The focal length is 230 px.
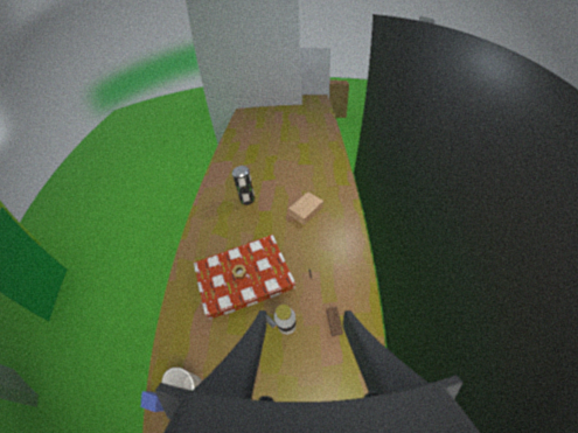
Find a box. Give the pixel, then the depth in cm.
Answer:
(306, 208), 70.5 cm

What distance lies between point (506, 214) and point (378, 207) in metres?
0.961

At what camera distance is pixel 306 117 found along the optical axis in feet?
3.852

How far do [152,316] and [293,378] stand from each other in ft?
3.976

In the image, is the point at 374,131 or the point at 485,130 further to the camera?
the point at 374,131

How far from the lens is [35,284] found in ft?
3.270

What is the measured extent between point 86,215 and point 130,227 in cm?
82.2

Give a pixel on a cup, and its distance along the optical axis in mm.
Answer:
(181,378), 404 mm

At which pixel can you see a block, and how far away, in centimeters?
(334,321), 49.4 centimeters

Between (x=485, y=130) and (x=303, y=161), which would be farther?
(x=303, y=161)

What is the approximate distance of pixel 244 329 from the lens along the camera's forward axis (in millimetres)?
509

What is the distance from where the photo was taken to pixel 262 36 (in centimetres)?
96.7

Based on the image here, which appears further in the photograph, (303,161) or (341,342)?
(303,161)

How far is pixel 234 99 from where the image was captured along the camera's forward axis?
4.157 feet

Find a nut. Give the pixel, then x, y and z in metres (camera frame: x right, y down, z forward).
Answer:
(238,269), at (-0.129, 0.135, 0.574)

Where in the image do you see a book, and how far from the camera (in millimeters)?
[248,290], 544 millimeters

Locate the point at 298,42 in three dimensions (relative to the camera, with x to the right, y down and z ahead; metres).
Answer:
(0.051, -0.934, 0.993)

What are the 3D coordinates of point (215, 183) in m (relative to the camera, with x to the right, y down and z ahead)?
(-0.284, -0.126, 0.854)

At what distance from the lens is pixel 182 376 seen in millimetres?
406

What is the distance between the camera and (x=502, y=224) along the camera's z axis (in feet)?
1.220

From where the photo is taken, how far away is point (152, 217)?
5.741ft

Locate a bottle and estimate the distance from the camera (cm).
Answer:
[285,319], 41.1 cm

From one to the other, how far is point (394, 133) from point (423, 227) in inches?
19.98
